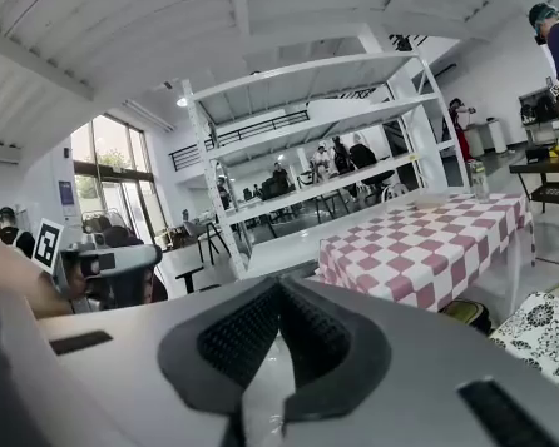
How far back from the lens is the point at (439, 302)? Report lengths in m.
0.48

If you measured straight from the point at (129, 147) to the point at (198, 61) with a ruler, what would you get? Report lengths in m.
5.50

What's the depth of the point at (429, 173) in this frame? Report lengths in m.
1.69

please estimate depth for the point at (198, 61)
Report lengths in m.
1.50

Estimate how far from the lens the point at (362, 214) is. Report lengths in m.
1.68

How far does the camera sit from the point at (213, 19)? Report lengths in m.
1.16

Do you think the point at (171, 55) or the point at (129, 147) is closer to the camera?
point at (171, 55)

